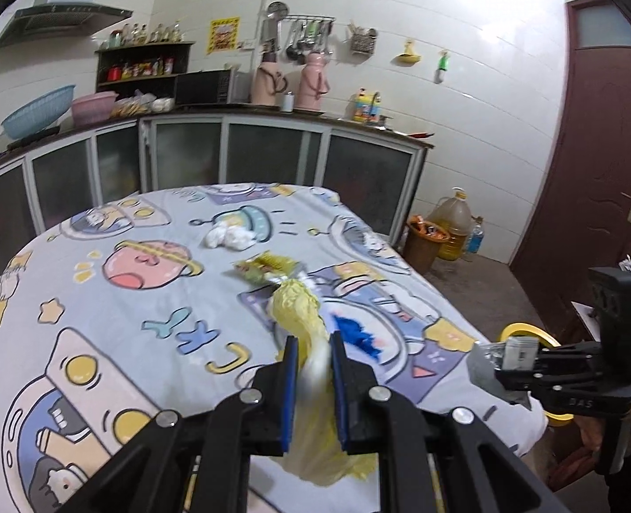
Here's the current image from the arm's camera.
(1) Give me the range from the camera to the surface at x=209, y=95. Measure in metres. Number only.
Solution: 1.46
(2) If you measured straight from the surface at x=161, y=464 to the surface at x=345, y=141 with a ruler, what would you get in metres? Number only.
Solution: 1.43
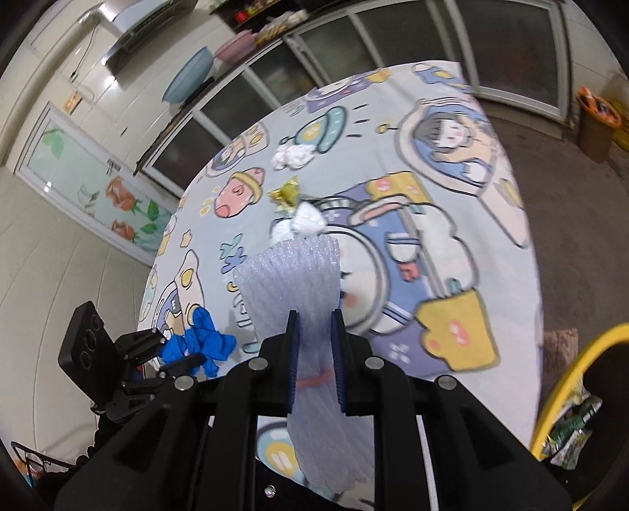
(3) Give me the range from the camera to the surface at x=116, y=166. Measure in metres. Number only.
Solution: 1.47
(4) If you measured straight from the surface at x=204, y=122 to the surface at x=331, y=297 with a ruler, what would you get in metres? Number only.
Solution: 1.65
